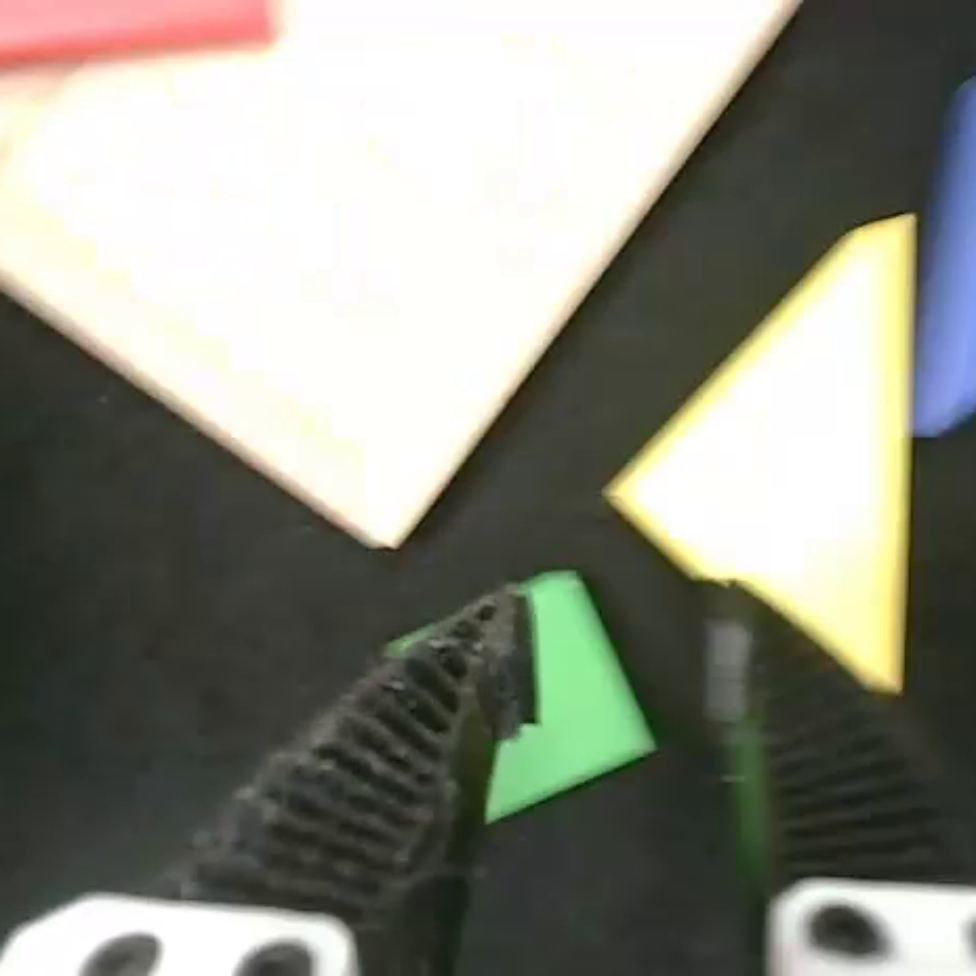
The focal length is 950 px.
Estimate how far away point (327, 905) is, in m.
0.08
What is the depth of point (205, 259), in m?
0.16
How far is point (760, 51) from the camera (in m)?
0.17
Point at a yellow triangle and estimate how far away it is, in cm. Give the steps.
Location: (773, 484)
Opposite edges: (645, 445), (908, 452)
Apparent size = sqrt((908 - 645)^2 + (452 - 445)^2) = 263 px
Real size: about 5.1 cm
Distance from the camera = focal length * real size / apparent size = 950 * 5.1 / 263 = 18.4 cm
